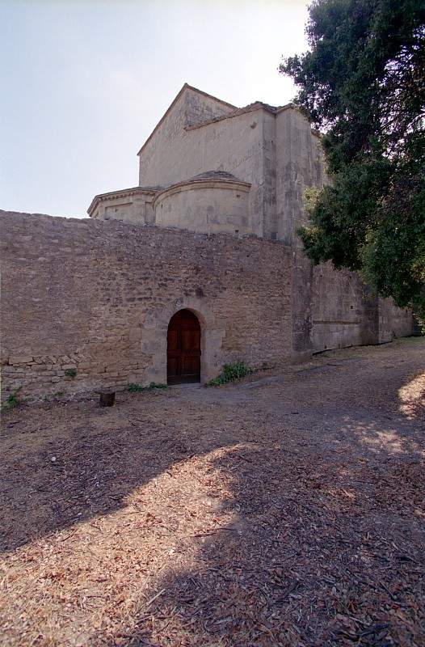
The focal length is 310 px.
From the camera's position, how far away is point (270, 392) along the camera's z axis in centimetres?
783

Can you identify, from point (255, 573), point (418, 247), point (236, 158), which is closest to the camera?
point (255, 573)

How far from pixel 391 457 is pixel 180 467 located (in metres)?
2.71

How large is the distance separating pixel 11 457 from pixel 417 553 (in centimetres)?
463

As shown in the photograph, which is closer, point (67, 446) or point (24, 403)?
point (67, 446)

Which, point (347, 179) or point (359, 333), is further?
point (359, 333)

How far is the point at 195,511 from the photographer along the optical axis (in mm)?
2873

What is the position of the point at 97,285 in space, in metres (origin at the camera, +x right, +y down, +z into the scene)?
(-2.70, -0.90, 7.30)

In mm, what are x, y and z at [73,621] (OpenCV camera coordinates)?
(-804, 1717, 1797)

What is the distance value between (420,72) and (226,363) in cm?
777

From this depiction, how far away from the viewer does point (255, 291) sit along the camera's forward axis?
980 centimetres

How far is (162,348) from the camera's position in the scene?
26.7 feet

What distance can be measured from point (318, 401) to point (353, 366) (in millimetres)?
3947

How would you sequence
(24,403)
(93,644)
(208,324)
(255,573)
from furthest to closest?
(208,324)
(24,403)
(255,573)
(93,644)

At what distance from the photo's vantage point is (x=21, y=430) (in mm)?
5309

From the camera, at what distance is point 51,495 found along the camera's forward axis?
323cm

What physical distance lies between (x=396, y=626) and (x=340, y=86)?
8.54m

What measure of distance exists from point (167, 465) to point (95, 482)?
2.74ft

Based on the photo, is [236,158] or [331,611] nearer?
[331,611]

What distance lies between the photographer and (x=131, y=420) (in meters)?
5.72

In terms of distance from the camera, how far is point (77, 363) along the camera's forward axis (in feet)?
23.1

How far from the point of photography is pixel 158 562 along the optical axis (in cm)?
225

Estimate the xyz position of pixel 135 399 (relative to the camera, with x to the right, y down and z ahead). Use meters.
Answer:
(-1.78, 1.74, 7.19)
